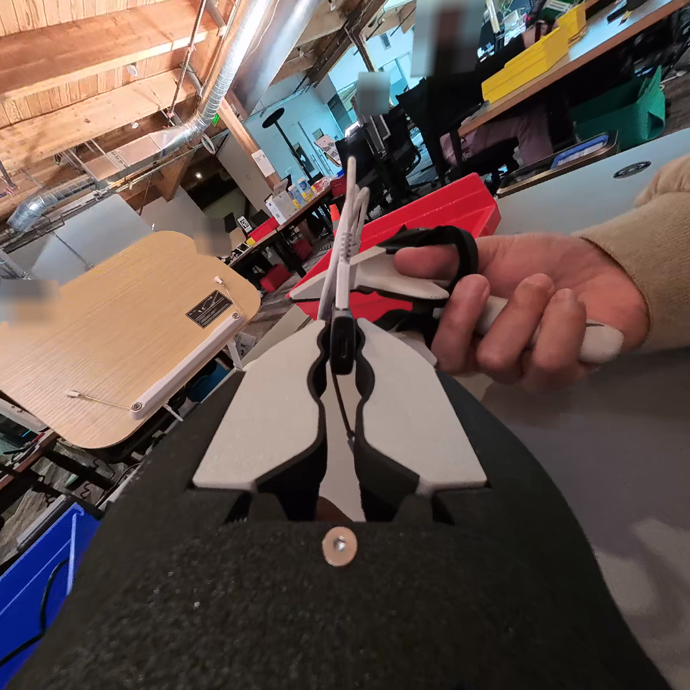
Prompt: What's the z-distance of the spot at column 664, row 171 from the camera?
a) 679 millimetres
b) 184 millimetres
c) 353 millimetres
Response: b

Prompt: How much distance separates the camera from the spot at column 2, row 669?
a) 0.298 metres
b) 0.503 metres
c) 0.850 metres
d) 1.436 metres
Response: a

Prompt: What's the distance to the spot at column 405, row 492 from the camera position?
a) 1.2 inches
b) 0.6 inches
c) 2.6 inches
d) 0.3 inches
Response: c

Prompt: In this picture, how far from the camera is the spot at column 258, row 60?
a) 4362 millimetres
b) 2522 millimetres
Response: a

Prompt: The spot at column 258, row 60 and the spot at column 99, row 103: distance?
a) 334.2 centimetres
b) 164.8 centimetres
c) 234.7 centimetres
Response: c

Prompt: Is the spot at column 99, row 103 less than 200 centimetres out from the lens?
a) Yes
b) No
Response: b

